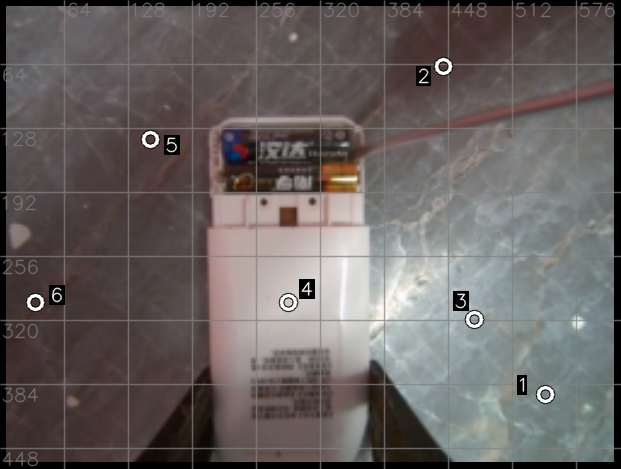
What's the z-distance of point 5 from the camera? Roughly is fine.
4 in.
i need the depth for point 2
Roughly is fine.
4 in.
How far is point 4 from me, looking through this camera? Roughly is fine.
3 in.
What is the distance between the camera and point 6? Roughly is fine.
4 in.
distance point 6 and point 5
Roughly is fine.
3 in.
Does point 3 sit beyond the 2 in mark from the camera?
Yes.
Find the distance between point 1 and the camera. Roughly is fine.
4 in.
